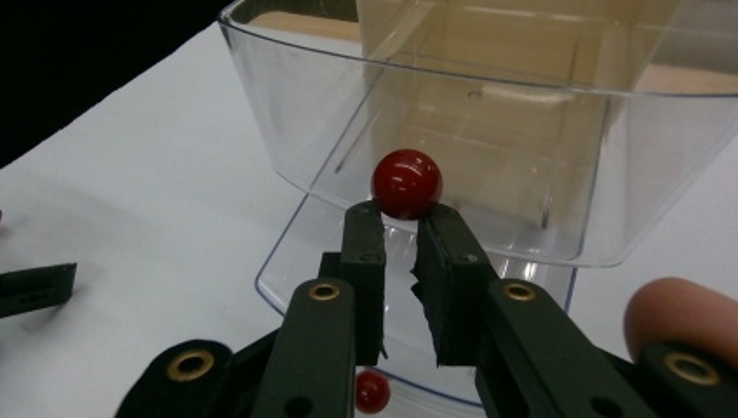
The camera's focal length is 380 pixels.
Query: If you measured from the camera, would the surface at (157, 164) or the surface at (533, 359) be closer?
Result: the surface at (533, 359)
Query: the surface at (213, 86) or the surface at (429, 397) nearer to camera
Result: the surface at (429, 397)
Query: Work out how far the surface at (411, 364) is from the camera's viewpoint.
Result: about 19.5 cm
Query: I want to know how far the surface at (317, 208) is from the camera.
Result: about 27.0 cm
